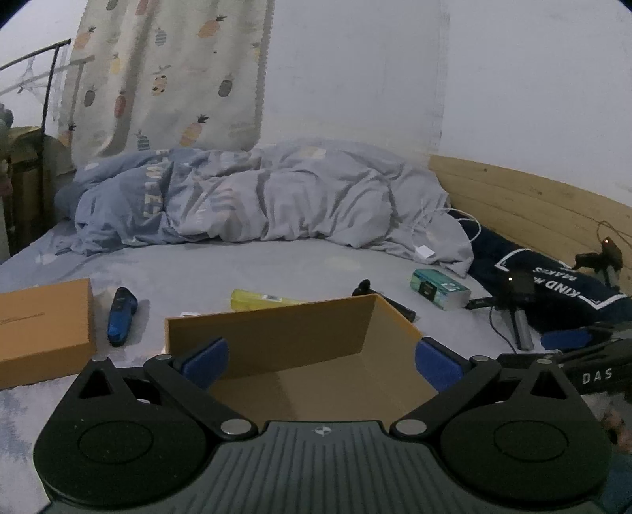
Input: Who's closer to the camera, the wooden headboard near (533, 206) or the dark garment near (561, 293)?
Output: The dark garment
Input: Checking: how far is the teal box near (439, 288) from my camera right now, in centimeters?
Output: 65.3 cm
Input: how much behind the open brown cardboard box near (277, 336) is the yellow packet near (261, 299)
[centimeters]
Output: 15.6 cm
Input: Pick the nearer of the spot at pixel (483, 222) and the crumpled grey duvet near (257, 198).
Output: The crumpled grey duvet near (257, 198)
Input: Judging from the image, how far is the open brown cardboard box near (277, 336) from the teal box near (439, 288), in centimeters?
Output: 43.9 cm
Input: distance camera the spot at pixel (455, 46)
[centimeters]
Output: 122.8 cm
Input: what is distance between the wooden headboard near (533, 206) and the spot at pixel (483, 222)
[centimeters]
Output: 28.7 cm
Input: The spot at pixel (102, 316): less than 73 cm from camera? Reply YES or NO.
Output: YES
